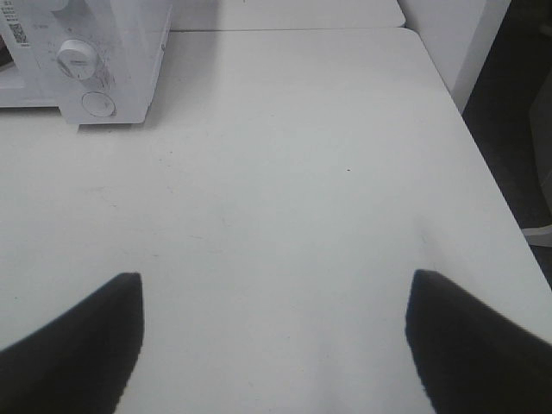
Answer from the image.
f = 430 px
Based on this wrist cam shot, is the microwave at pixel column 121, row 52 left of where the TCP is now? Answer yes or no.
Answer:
Yes
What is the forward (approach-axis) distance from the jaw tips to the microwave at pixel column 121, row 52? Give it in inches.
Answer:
14.6
